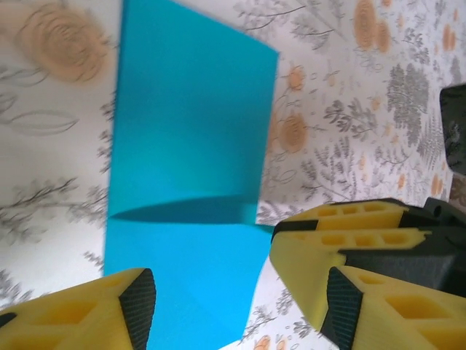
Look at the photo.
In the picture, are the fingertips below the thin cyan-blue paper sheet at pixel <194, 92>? yes
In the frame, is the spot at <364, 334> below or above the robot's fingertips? below
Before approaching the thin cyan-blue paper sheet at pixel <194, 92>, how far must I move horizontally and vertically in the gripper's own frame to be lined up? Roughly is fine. left 2 cm / up 5 cm
